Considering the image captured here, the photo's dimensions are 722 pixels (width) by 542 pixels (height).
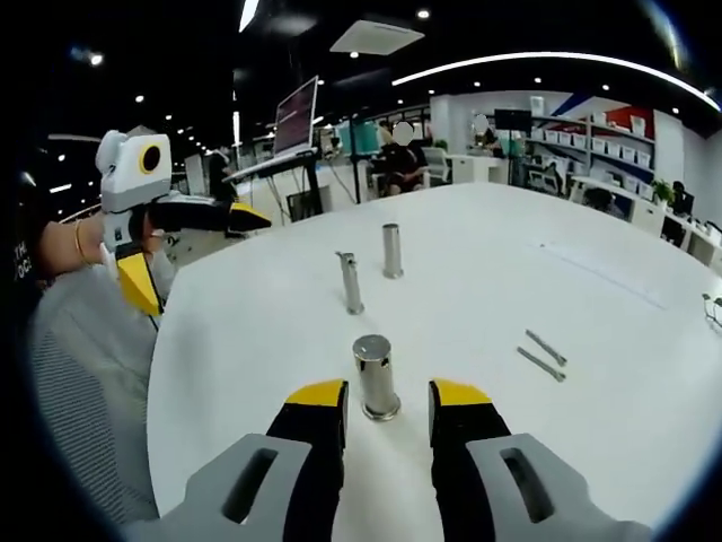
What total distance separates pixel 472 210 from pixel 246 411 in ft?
1.903

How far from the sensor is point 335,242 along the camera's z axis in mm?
422

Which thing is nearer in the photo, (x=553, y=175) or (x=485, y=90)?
(x=553, y=175)

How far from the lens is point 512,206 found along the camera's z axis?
575 mm

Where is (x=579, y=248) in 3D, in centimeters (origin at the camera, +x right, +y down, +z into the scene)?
(38.1, -5.0, 32.4)

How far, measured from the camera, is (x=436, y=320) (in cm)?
22.2

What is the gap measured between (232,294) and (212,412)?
0.640ft

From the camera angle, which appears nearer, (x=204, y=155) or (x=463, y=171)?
(x=463, y=171)

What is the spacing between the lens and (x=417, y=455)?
4.49 inches

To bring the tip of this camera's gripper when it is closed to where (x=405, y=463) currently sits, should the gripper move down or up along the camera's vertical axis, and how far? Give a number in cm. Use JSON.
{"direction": "down", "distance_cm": 5.1}

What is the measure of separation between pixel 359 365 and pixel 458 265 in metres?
0.232

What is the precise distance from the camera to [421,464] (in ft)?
0.354

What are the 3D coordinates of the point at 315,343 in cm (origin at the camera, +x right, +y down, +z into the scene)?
(-5.6, 6.3, 20.9)

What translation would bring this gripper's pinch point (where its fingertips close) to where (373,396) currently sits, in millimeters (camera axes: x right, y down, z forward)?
(-5, 10, 3)

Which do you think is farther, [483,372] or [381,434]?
[483,372]

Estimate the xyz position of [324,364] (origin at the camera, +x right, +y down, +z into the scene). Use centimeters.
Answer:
(-4.3, 7.4, 18.7)

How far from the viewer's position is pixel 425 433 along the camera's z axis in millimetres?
128

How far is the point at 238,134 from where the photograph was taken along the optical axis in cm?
387.4

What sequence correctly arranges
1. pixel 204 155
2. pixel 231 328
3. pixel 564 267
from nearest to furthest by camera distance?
pixel 231 328
pixel 564 267
pixel 204 155

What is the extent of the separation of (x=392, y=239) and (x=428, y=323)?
0.105 m

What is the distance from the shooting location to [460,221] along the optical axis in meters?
0.467

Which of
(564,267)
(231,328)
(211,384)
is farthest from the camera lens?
(564,267)

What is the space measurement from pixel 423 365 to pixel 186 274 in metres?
0.473

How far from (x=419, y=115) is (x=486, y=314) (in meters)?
6.137

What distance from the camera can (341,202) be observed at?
2.109 metres

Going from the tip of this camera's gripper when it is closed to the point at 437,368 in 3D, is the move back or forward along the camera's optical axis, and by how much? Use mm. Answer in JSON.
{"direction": "forward", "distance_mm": 48}

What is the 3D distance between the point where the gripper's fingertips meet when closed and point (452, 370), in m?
0.071
